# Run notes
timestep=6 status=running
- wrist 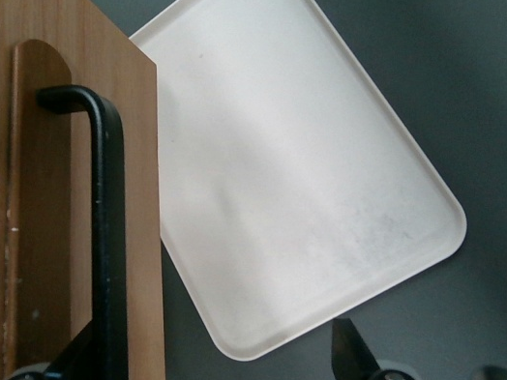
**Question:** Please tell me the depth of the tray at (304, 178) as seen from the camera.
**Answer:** I'd say 38.1 cm.

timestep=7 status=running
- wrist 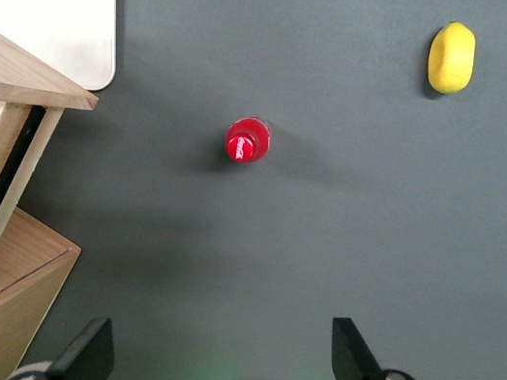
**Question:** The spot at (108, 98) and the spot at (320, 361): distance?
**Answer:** roughly 54.3 cm

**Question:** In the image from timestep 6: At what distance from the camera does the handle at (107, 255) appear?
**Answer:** Looks like 12.4 cm.

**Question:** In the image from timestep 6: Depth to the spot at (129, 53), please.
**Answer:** The spot at (129, 53) sits about 21.8 cm away.

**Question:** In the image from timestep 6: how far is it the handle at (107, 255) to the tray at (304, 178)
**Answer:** Approximately 27.8 cm.

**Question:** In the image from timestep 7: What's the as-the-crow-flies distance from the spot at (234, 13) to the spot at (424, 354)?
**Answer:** It comes to 60.5 cm.

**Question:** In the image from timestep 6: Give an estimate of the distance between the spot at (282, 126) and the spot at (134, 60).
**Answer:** It's about 19.9 cm.

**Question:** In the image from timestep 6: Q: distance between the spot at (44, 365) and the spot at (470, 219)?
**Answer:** The distance is about 34.5 cm.

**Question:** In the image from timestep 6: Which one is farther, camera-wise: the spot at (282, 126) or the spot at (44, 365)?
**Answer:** the spot at (282, 126)

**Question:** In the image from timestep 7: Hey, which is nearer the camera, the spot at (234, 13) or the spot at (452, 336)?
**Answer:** The spot at (234, 13) sits closer.

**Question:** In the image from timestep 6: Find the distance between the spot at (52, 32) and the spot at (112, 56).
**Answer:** That's roughly 4.4 cm.

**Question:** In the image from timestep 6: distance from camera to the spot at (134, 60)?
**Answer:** Estimated at 22.2 cm.

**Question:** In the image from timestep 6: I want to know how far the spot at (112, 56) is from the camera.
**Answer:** Looks like 20.1 cm.

